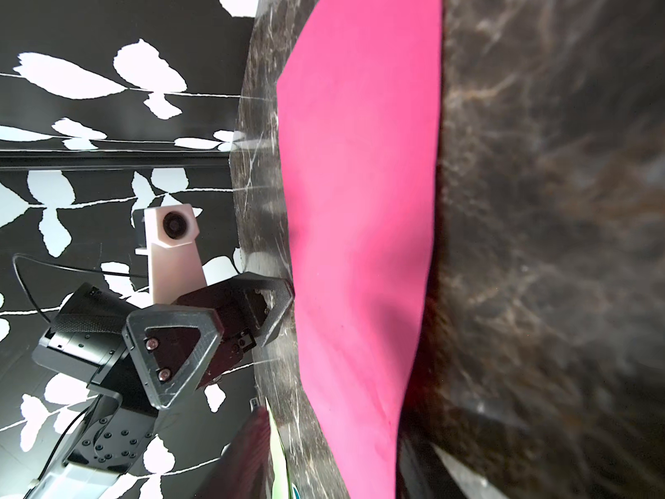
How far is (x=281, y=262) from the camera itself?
0.809ft

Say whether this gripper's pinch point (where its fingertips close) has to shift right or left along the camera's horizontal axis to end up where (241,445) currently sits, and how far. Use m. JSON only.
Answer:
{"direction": "left", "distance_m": 0.022}

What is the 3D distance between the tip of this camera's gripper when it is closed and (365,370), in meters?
0.024

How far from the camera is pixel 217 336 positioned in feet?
0.517

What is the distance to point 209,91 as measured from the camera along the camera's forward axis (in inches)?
15.94

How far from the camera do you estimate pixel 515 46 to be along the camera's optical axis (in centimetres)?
4.9

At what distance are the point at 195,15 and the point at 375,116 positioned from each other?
29.0 cm

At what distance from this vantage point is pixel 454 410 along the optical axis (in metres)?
0.071

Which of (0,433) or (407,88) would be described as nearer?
(407,88)

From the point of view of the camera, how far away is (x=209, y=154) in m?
0.669

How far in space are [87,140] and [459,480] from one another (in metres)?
0.721

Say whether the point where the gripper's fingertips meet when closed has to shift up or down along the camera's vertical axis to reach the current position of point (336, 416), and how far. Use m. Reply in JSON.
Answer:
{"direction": "down", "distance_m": 0.031}

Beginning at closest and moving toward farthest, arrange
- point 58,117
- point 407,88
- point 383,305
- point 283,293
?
point 407,88, point 383,305, point 283,293, point 58,117

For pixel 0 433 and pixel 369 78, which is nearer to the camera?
pixel 369 78

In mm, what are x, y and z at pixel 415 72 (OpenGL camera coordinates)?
(20, 40, -69)

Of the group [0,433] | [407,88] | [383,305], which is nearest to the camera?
[407,88]

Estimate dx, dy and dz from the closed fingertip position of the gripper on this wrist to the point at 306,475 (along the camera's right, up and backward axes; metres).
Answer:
(-0.022, -0.135, -0.151)

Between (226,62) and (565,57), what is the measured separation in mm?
391

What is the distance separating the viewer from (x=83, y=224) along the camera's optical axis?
1.973ft

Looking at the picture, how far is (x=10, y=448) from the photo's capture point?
0.566 m

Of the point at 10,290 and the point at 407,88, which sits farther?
the point at 10,290

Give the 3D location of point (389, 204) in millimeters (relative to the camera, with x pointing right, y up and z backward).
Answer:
(17, 12, -84)

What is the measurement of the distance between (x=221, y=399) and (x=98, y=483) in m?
0.521

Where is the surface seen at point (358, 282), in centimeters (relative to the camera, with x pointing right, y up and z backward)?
(1.0, -1.2, -10.8)

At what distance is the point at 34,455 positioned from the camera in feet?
1.905

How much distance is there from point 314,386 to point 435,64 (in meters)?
0.175
